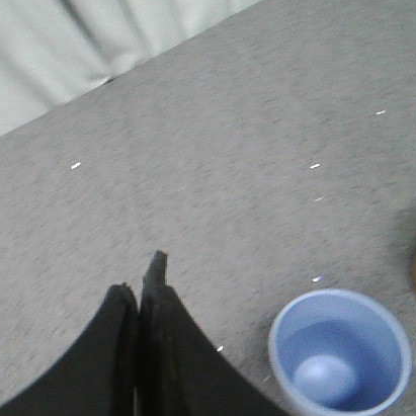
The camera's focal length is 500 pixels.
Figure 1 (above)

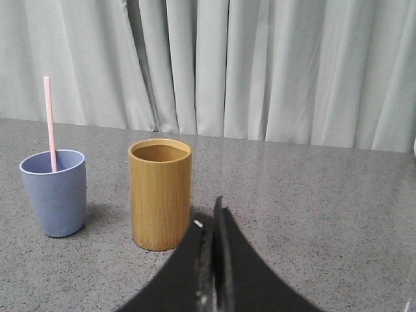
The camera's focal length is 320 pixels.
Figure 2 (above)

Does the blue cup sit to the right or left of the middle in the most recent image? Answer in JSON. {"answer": "left"}
